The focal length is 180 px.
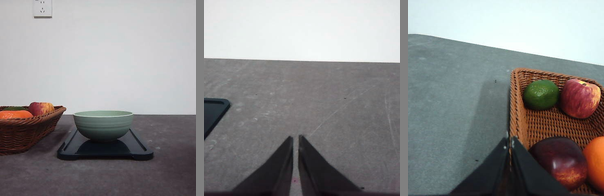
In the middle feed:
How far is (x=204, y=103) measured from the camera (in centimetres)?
42.4

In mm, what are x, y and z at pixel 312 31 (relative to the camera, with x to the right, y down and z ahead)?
(37, -240, 669)

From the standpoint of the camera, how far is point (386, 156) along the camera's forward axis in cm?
29.9

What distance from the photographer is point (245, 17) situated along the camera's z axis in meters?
0.66

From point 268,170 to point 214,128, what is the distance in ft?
1.02

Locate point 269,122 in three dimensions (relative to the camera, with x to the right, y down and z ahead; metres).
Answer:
(-0.065, 0.049, 0.371)

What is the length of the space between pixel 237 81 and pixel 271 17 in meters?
0.28

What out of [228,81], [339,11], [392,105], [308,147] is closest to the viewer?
[308,147]

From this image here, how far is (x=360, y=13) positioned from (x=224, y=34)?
0.50 metres

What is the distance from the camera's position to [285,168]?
8.5cm

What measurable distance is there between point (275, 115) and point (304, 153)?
0.983 feet

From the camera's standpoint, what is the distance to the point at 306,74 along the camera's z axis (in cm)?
59.7

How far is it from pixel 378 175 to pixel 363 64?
0.50m

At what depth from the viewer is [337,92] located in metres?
0.49

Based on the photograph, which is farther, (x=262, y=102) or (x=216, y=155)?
(x=262, y=102)

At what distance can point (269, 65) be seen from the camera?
26.43 inches

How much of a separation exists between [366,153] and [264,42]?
0.55 meters

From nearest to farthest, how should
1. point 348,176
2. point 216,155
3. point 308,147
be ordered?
point 308,147 → point 348,176 → point 216,155

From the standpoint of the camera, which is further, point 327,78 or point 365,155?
point 327,78

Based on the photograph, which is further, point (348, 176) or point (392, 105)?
point (392, 105)

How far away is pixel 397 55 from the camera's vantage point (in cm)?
69.4

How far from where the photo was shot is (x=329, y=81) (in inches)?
21.63

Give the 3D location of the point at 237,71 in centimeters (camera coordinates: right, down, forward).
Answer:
(-21.9, -9.0, 61.8)
